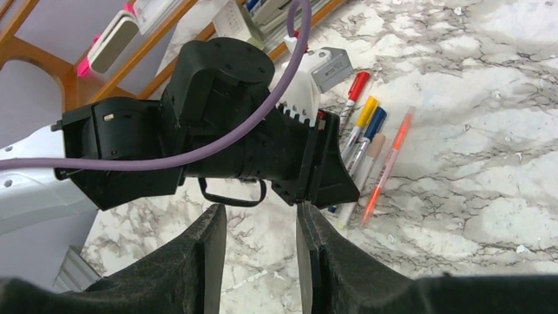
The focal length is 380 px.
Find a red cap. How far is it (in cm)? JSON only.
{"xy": [362, 77], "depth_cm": 48.9}
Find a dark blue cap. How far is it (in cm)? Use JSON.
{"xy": [380, 114], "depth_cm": 45.8}
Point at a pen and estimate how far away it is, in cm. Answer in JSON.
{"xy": [390, 160], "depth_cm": 44.2}
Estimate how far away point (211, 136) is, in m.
0.304
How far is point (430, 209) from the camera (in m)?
0.400
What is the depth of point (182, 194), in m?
0.648
